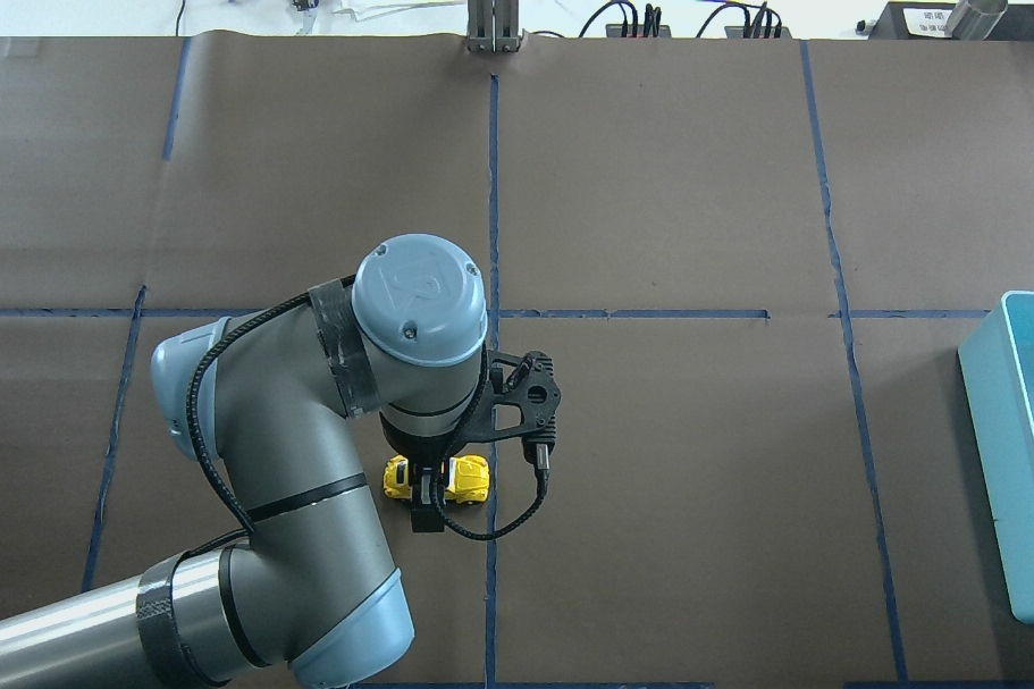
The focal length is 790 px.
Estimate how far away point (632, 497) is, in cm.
82.6
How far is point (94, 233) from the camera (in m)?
0.93
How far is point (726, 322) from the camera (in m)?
0.90
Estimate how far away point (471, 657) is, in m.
0.76
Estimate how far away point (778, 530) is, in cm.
81.7
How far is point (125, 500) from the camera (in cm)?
82.1
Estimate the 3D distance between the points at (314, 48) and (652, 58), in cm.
44.0
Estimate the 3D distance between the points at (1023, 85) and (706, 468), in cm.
68.6
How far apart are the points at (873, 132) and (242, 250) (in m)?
0.78
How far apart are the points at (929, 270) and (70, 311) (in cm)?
98.5
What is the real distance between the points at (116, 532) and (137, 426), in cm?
11.7
